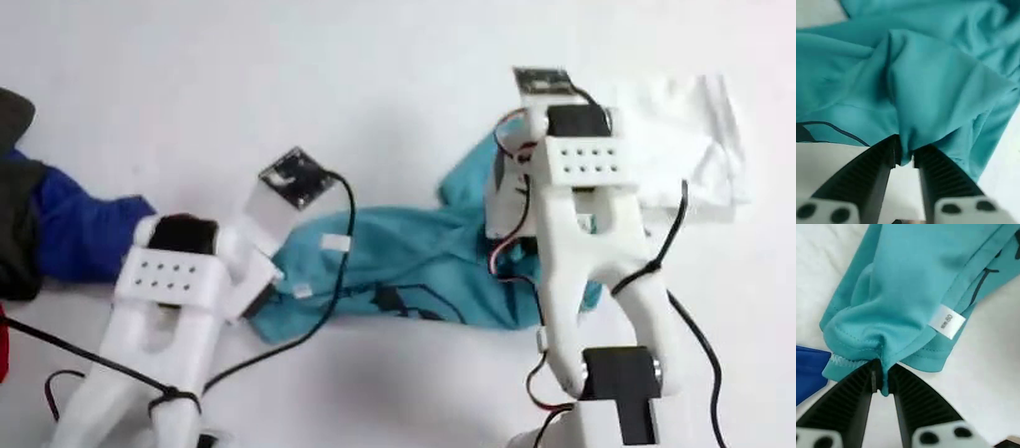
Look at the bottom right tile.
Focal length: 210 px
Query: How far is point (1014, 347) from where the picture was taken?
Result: 6.4 in
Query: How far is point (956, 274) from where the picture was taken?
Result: 5.4 in
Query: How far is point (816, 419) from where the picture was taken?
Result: 3.2 in
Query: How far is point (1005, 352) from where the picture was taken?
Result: 6.5 in
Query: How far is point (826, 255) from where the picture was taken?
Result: 5.8 in
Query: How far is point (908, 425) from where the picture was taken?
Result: 3.3 in
